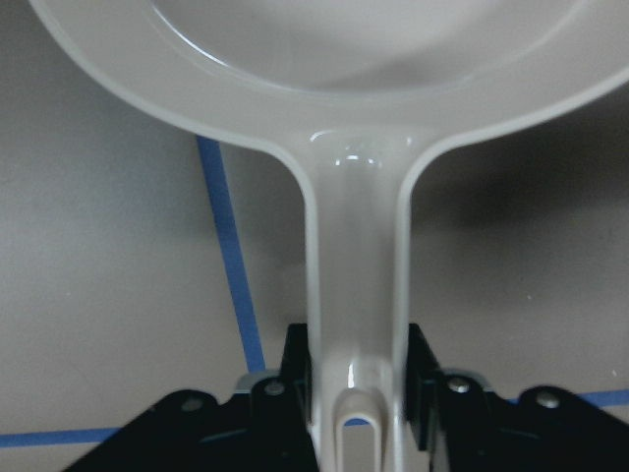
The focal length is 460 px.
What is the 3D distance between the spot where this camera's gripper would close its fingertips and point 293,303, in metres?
0.075

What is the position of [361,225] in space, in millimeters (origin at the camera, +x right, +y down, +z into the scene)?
(13, -3, 156)

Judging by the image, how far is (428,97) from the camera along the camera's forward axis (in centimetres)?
16.9

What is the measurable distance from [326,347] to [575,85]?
0.117 m

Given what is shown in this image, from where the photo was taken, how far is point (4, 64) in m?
0.198

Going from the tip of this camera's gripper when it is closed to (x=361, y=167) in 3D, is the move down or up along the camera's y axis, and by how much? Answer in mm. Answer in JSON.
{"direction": "up", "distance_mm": 61}

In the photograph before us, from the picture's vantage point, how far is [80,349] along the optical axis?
24.6 centimetres

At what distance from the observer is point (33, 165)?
213 mm

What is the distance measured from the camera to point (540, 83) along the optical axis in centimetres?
15.3

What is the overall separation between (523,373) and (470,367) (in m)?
0.027

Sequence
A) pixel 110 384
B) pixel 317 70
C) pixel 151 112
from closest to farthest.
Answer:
pixel 151 112
pixel 317 70
pixel 110 384

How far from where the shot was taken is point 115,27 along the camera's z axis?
0.151 meters

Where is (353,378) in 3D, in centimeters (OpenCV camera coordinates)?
(1.1, 5.0, 15.9)

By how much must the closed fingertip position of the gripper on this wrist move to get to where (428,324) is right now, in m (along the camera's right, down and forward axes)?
(0.041, 0.006, 0.070)

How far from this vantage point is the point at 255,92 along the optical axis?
17.5cm

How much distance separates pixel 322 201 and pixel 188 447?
8.5 cm

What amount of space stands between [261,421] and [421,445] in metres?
0.057

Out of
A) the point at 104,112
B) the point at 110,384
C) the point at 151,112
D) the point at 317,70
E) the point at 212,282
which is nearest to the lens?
the point at 151,112

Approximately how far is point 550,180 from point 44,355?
0.889 ft

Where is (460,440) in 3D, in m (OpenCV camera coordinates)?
(0.025, 0.037, 0.082)

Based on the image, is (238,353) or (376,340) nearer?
(376,340)

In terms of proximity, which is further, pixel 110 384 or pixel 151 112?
pixel 110 384

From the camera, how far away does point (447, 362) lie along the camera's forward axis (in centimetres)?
23.6

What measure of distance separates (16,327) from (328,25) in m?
0.221

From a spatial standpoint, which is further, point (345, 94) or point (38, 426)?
point (38, 426)

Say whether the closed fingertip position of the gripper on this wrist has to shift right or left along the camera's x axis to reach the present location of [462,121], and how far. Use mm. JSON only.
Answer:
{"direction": "right", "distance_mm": 34}

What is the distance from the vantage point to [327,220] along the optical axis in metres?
0.155
